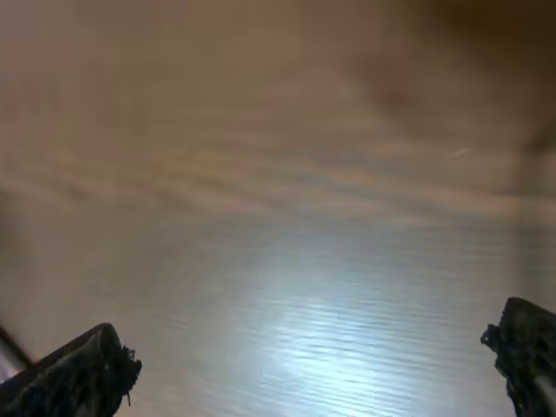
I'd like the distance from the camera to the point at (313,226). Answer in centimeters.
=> 24.0
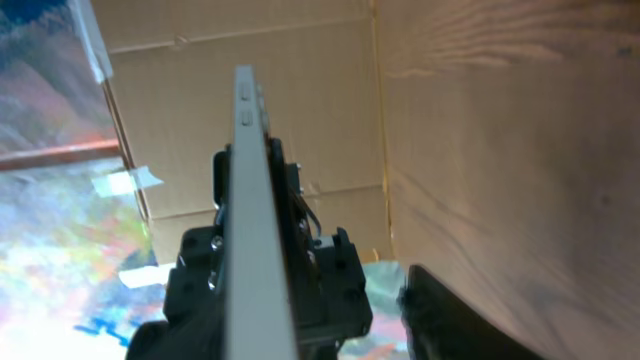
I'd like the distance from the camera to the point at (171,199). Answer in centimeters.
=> 77.5
